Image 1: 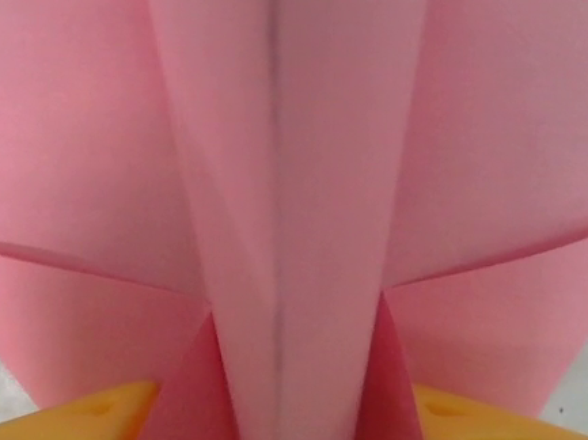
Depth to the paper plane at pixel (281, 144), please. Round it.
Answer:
7 cm
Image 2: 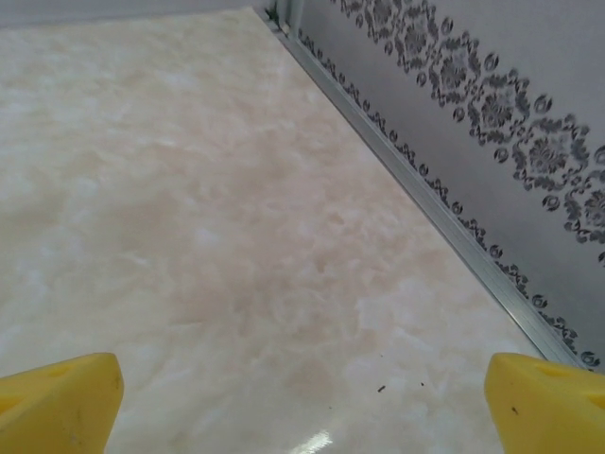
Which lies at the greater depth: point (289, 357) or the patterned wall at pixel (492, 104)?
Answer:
The patterned wall at pixel (492, 104)
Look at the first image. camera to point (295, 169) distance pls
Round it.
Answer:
7 cm
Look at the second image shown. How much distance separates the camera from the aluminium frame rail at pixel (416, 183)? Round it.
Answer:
36 cm
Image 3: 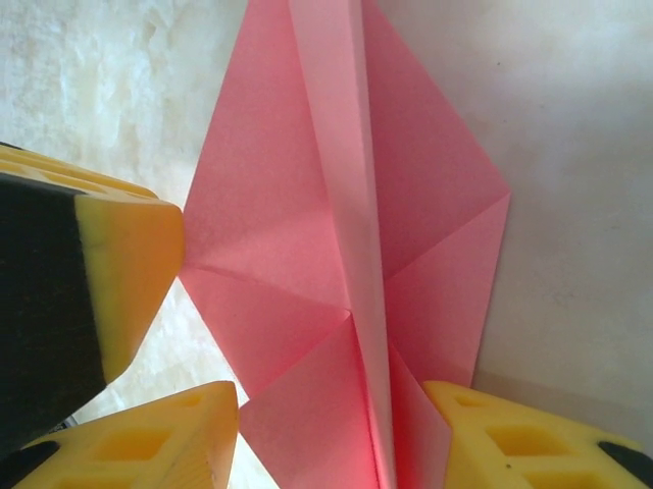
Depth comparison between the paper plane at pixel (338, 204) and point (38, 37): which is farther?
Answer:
Point (38, 37)
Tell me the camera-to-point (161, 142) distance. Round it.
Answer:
18 cm
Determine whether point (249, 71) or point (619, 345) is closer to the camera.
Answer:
Point (619, 345)
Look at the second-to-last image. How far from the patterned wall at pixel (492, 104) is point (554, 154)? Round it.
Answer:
7 cm
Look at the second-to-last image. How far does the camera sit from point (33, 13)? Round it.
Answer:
39 cm
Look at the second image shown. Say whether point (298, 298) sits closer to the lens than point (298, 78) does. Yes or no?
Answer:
Yes
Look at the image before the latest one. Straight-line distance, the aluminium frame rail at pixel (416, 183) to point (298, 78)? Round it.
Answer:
18 cm
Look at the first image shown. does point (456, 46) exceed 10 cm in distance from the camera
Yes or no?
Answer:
No
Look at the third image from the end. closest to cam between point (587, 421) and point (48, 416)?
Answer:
Point (48, 416)
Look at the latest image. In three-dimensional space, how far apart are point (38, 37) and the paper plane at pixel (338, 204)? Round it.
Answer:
32 cm
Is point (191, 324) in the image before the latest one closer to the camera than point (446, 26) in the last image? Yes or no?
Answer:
No
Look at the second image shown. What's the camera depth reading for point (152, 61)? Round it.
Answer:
38 cm
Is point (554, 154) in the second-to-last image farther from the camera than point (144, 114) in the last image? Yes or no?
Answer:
Yes
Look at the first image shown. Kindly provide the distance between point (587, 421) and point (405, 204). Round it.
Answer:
5 cm
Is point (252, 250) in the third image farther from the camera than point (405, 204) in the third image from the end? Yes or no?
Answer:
Yes
